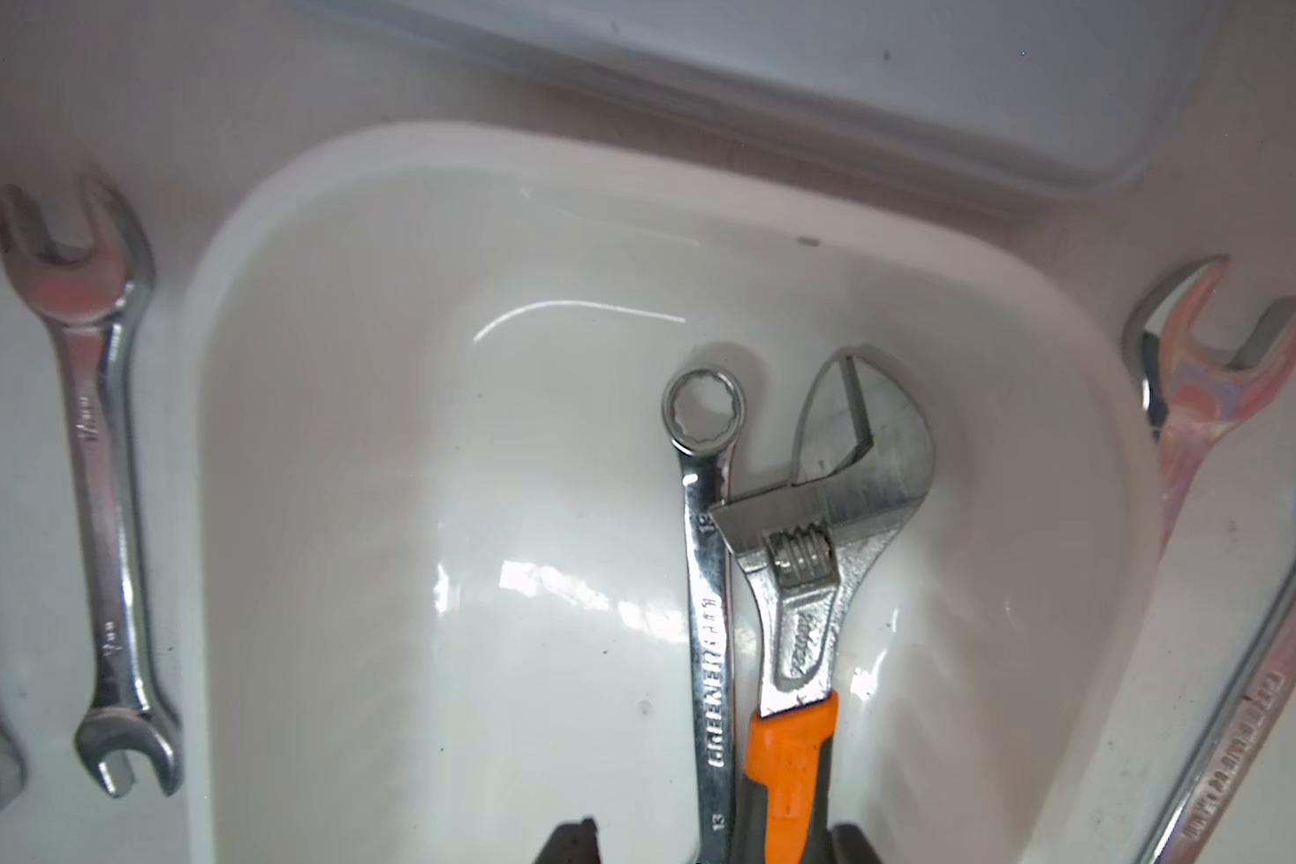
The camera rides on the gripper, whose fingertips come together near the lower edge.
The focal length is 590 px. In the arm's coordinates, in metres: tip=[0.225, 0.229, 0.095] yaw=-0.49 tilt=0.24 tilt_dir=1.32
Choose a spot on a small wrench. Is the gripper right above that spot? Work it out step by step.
Small wrench: pixel (704, 454)
Where the gripper would land: (745, 631)
Gap right in the picture: about -0.012 m
Gap up in the picture: about 0.050 m
Picture right, in the arm's axes = (cos(yaw), sin(yaw)) = (cos(-0.49), sin(-0.49)) = (0.882, -0.471)
Picture up, in the arm's axes = (-sin(yaw), cos(yaw)) = (0.471, 0.882)
Move = gap right * picture right + gap up * picture up = -0.012 * (0.882, -0.471) + 0.050 * (0.471, 0.882) = (0.013, 0.050) m
Goal = tip + move = (0.225, 0.229) + (0.013, 0.050) = (0.238, 0.279) m
Length of the move = sqrt(0.013^2 + 0.050^2) = 0.052 m
Lined up (within 0.02 m)? 0.052 >= 0.02, so no
